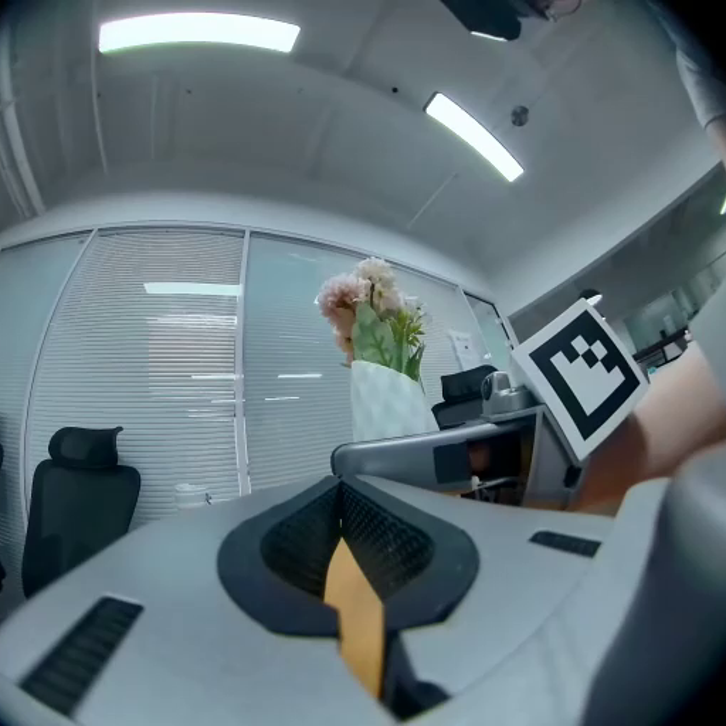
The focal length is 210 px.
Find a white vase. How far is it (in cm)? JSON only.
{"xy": [389, 401], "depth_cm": 14.7}
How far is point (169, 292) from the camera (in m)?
0.909
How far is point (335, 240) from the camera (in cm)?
154.9
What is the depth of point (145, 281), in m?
0.872
